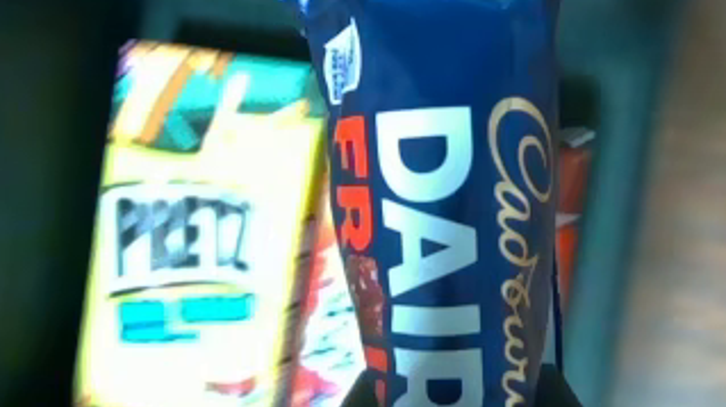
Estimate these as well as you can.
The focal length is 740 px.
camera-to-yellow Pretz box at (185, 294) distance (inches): 9.9
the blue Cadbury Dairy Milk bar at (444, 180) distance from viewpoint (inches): 3.1
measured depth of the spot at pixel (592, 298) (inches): 9.4
